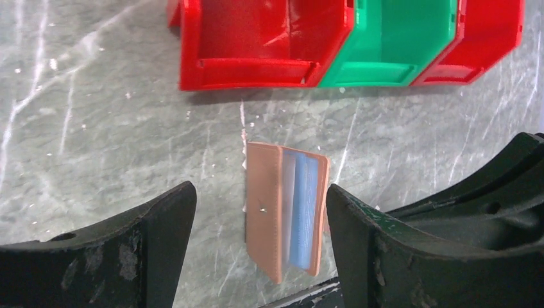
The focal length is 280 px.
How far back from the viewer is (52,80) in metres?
0.19

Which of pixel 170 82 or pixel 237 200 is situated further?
pixel 237 200

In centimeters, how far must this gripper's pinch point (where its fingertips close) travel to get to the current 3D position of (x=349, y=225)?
5.7

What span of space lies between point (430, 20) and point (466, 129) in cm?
23.1

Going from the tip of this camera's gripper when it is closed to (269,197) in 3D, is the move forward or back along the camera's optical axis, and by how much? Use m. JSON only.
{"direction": "forward", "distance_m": 0.086}

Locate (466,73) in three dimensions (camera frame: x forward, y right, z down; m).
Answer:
(0.335, 0.238, -0.101)

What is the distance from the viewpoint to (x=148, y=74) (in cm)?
21.6

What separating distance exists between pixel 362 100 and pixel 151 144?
0.753 ft

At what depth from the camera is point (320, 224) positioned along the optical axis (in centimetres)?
21.7

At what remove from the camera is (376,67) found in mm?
259

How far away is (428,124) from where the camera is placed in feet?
1.23

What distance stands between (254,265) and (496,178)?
21.8cm

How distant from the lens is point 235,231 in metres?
0.27

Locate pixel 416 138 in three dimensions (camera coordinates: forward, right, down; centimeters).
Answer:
(36.8, 19.3, -2.2)

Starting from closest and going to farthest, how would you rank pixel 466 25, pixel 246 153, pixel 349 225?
1. pixel 349 225
2. pixel 246 153
3. pixel 466 25

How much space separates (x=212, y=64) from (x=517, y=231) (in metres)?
0.21

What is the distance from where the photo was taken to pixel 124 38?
205 millimetres

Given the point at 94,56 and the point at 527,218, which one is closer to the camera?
the point at 527,218

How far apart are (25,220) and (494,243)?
306 millimetres

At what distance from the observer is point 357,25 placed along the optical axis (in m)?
0.20

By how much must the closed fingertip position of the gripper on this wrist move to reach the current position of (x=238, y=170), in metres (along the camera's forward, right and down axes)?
(0.112, -0.024, -0.004)

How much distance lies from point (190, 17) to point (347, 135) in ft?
0.70

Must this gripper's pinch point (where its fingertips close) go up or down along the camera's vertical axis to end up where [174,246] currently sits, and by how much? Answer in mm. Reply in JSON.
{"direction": "down", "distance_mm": 20}

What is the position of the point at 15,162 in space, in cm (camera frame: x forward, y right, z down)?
(18.7, -17.5, 0.4)

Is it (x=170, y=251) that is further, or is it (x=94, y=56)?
(x=94, y=56)

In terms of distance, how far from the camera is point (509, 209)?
144 millimetres

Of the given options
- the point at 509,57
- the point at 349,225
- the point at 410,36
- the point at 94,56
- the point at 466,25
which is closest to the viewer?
the point at 349,225
